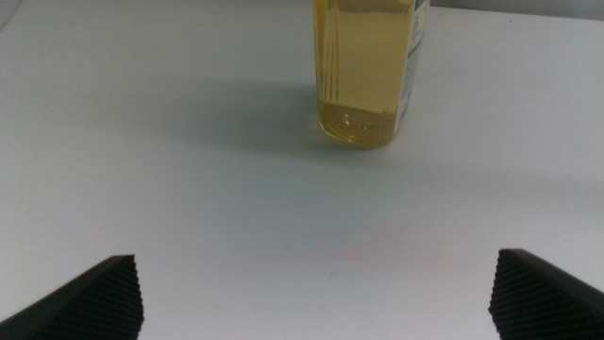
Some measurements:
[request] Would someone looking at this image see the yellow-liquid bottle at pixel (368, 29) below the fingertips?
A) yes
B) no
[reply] B) no
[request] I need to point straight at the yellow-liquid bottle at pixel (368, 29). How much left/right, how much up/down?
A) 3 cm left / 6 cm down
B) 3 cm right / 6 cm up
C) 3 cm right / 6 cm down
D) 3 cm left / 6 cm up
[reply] B) 3 cm right / 6 cm up
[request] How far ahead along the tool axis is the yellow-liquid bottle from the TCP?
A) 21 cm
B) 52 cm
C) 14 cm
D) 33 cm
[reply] C) 14 cm
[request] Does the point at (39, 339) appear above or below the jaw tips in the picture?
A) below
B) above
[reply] A) below
